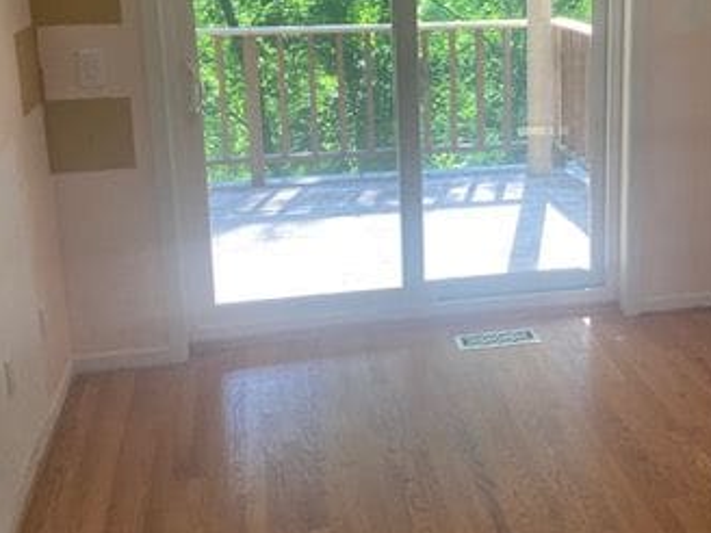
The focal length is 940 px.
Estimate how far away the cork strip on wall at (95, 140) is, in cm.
330.5
